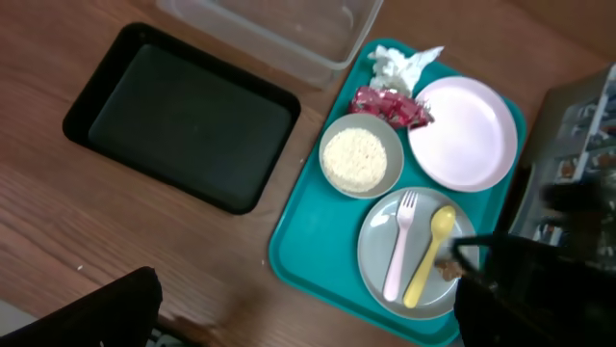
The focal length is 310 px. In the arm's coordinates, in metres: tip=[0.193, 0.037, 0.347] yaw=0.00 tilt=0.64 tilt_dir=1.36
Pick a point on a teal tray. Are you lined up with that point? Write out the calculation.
Teal tray: at (313, 245)
Spot straight below the gripper: (267, 239)
Offset right in the picture: about 0.066 m
Offset up in the picture: about -0.007 m
Picture right, in the arm's axes = (cos(yaw), sin(yaw)) = (cos(0.00), sin(0.00)) = (1.000, 0.000)
Picture up, in the arm's axes = (-sin(yaw), cos(yaw)) = (0.000, 1.000)
Move = offset right * picture right + offset up * picture up = 0.066 * (1.000, 0.000) + (-0.007) * (0.000, 1.000) = (0.066, -0.007) m
Target = tip + move = (0.193, 0.037) + (0.066, -0.007) = (0.259, 0.030) m
Length of the move = sqrt(0.066^2 + (-0.007)^2) = 0.066 m
Lined up (within 0.02 m)? 0.066 >= 0.02, so no
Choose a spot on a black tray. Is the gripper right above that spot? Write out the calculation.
Black tray: at (171, 112)
Spot straight below the gripper: (267, 239)
Offset right in the picture: about -0.145 m
Offset up in the picture: about 0.179 m
Picture right, in the arm's axes = (cos(yaw), sin(yaw)) = (cos(0.00), sin(0.00)) = (1.000, 0.000)
Picture up, in the arm's axes = (-sin(yaw), cos(yaw)) = (0.000, 1.000)
Move = offset right * picture right + offset up * picture up = -0.145 * (1.000, 0.000) + 0.179 * (0.000, 1.000) = (-0.145, 0.179) m
Target = tip + move = (0.193, 0.037) + (-0.145, 0.179) = (0.048, 0.216) m
Length of the move = sqrt((-0.145)^2 + 0.179^2) = 0.230 m
Lined up (within 0.02 m)? 0.230 >= 0.02, so no
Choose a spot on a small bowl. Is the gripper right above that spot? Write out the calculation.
Small bowl: at (362, 120)
Spot straight below the gripper: (267, 239)
Offset right in the picture: about 0.129 m
Offset up in the picture: about 0.171 m
Picture right, in the arm's axes = (cos(yaw), sin(yaw)) = (cos(0.00), sin(0.00)) = (1.000, 0.000)
Picture up, in the arm's axes = (-sin(yaw), cos(yaw)) = (0.000, 1.000)
Move = offset right * picture right + offset up * picture up = 0.129 * (1.000, 0.000) + 0.171 * (0.000, 1.000) = (0.129, 0.171) m
Target = tip + move = (0.193, 0.037) + (0.129, 0.171) = (0.322, 0.208) m
Length of the move = sqrt(0.129^2 + 0.171^2) = 0.214 m
Lined up (within 0.02 m)? 0.214 >= 0.02, so no
